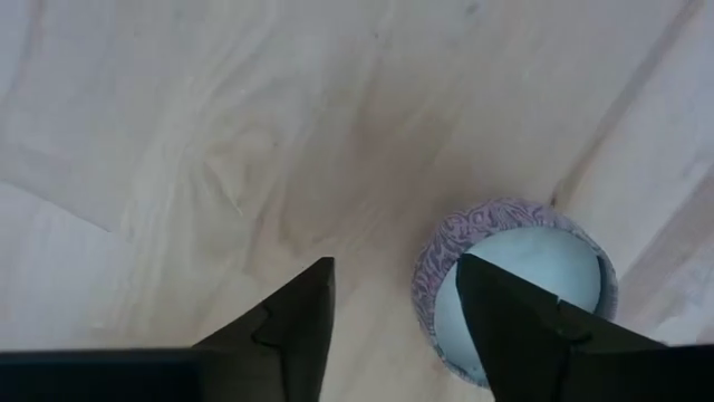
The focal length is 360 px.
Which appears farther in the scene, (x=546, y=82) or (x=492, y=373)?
(x=546, y=82)

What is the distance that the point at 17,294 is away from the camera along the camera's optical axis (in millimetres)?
148

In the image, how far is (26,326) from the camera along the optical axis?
0.152 meters

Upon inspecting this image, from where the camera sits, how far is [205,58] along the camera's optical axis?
124 millimetres

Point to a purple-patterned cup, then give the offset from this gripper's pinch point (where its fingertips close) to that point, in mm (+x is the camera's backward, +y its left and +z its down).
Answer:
[544, 262], offset (-8, -50, 0)

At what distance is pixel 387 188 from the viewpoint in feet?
0.452

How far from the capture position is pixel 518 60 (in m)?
0.125

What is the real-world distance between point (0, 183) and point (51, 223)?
0.072ft

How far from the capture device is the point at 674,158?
136 millimetres

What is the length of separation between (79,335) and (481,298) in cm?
16.7

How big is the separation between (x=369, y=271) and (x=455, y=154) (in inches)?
2.25

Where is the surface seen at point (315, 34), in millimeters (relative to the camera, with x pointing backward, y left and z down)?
(-122, 15, -58)

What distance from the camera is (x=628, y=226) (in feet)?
0.470

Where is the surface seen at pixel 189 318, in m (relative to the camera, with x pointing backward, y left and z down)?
(-0.152, 0.072, 0.048)

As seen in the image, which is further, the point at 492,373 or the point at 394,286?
the point at 394,286

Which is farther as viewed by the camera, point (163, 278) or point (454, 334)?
point (163, 278)

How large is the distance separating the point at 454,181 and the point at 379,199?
0.029 meters

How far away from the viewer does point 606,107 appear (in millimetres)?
130
